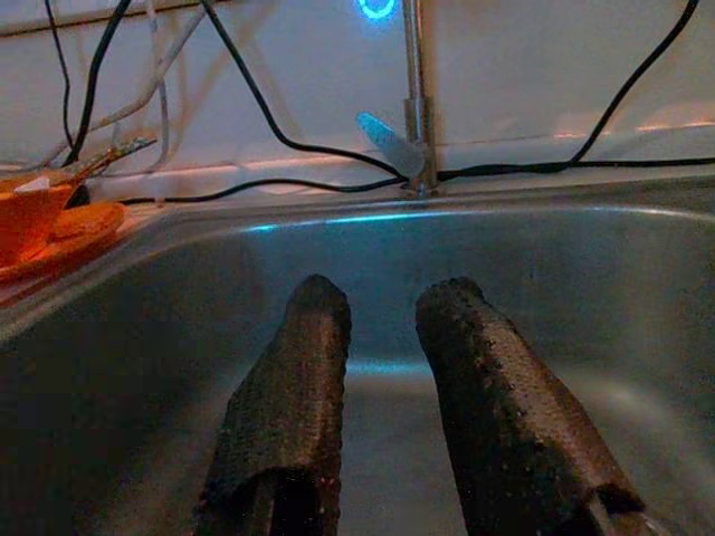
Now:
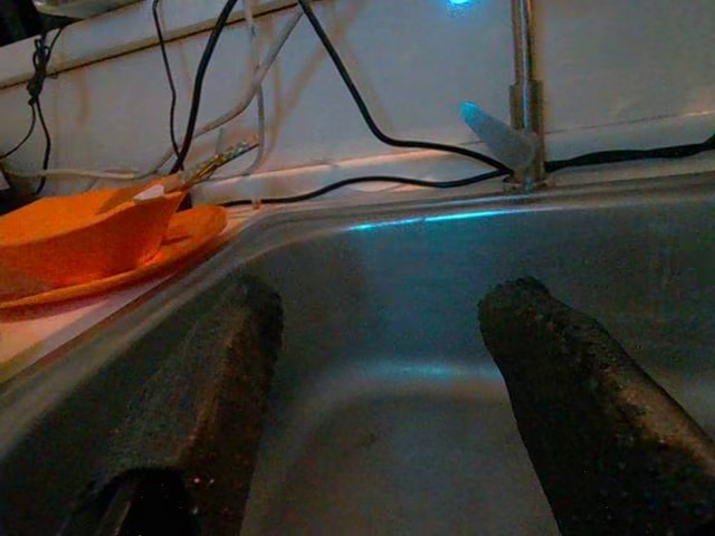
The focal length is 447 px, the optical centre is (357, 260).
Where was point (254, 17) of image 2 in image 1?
[157, 11]
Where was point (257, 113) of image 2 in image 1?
[160, 109]
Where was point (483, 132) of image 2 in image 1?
[379, 141]
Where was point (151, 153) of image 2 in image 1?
[41, 144]
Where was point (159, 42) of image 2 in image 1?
[50, 27]
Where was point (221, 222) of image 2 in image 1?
[119, 220]
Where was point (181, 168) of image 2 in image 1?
[75, 161]
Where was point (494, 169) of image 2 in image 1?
[393, 176]
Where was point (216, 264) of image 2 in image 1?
[108, 262]
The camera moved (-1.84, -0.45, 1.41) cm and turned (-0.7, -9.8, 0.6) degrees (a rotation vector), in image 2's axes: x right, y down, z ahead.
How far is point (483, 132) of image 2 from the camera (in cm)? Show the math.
In image 1: (379, 141)
Lens distortion: small
Without the rotation = (379, 141) rotated by (0.7, 9.8, -0.6) degrees = (456, 132)
Parallax in x = 456 - 483 = -27 px
Pixels from centre = 456 - 357 = 99 px
Depth = (focal length * move right - pixels from centre * move ahead) / parallax = (447 * (-1.84) - 99 * 1.41) / (-27) = (-822.48 - 139.59) / (-27) = -962.07 / (-27) = 35.6 cm
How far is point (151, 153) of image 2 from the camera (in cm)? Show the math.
In image 1: (41, 144)
Lens distortion: small
Without the rotation = (41, 144) rotated by (0.7, 9.8, -0.6) degrees = (142, 152)
Parallax in x = 142 - 151 = -9 px, too small to triangulate
Depth by eye ~ 54.5 cm
